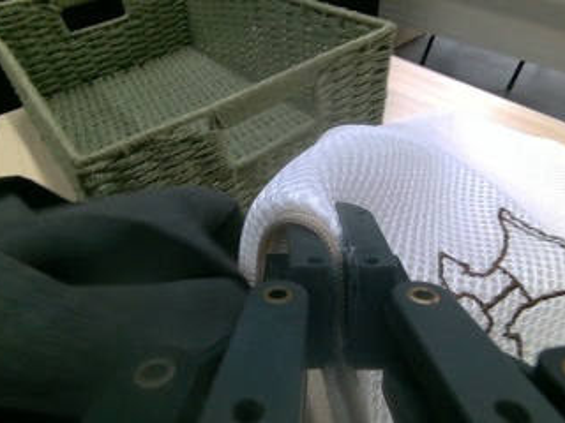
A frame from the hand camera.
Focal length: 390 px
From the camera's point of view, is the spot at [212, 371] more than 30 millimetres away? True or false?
True

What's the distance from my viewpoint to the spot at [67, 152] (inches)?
8.3 inches

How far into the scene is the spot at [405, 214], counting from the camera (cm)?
17.7 centimetres

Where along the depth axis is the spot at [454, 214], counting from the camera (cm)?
18.5 centimetres

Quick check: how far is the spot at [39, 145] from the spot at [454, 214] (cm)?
45.2 centimetres

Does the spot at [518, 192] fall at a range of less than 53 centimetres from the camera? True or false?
True

